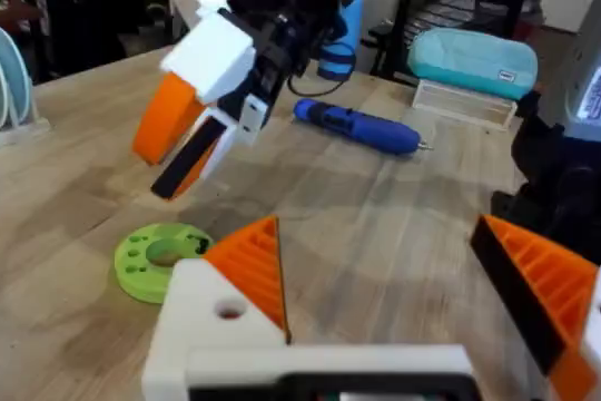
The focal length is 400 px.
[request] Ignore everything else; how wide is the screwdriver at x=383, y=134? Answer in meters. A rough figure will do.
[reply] 0.04 m wide.
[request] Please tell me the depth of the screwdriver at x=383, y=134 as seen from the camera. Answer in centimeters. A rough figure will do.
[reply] About 63 cm from the camera.
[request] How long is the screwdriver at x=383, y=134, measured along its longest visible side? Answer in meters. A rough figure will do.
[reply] About 0.24 m, I think.
